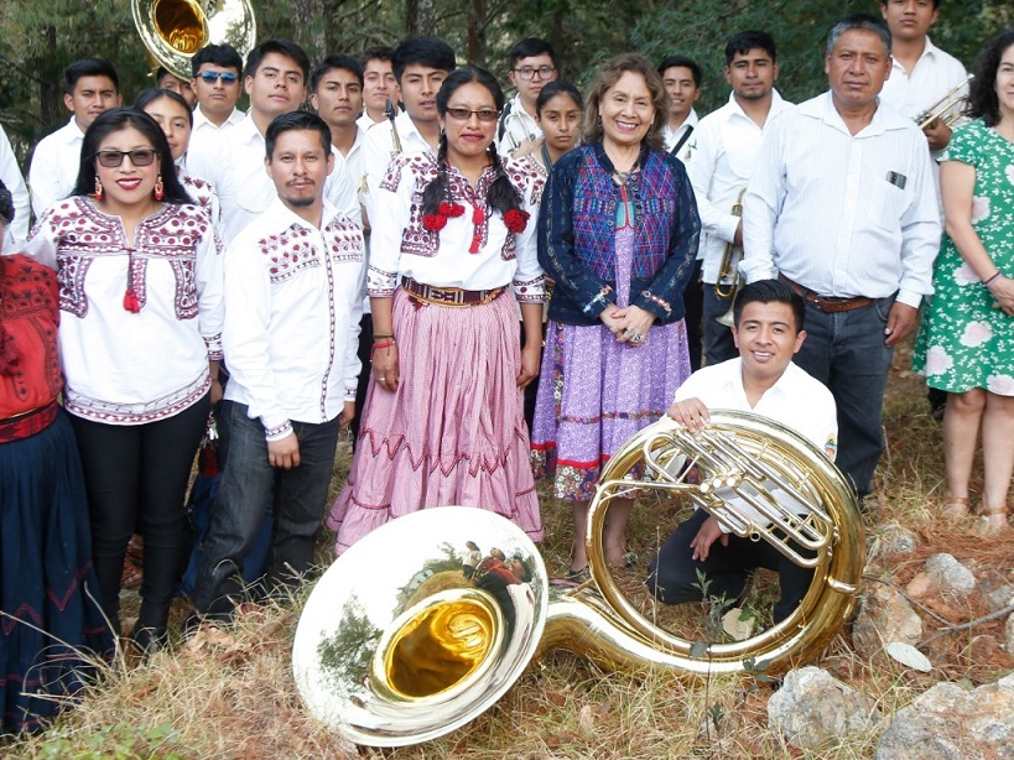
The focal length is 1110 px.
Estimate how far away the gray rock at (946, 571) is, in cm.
347.4
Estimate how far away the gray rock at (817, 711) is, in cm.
290.8
